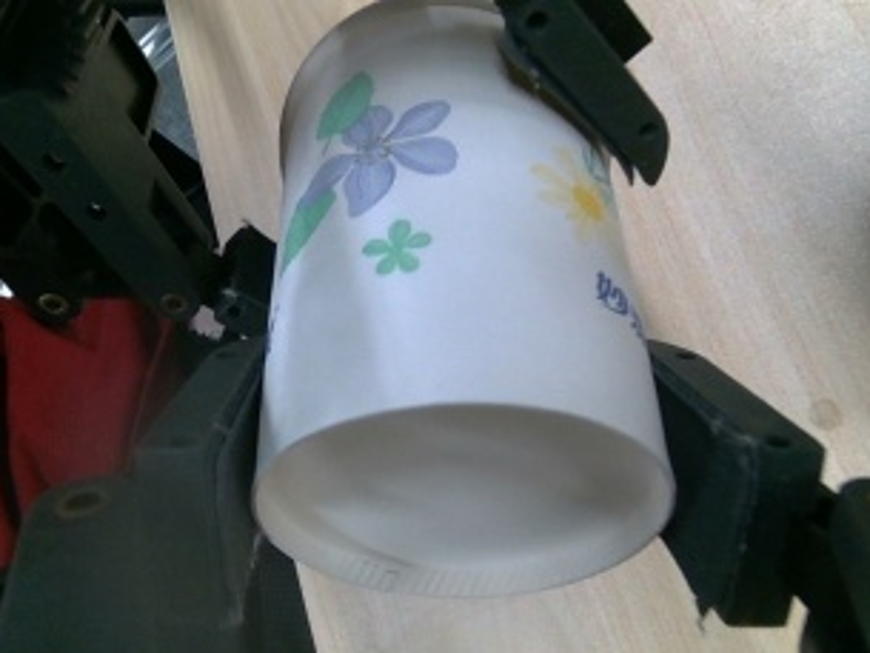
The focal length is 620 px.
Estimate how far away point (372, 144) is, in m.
0.08
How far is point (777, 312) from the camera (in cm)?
13.9
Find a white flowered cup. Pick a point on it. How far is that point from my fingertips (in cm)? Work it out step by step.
Where the fingertips would meet: pixel (441, 377), depth ≈ 11.2 cm
White flowered cup: pixel (463, 477), depth ≈ 6.9 cm
Forward = object depth − fingertip depth = 6.9 − 11.2 = -4.3 cm
Right of the fingertips ≈ -0.1 cm
Down from the fingertips ≈ 0.9 cm
Straight-line distance = √(forward² + right² + down²) = √((-4.3)² + (-0.1)² + 0.9²) = 4.4 cm
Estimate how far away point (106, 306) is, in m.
0.32
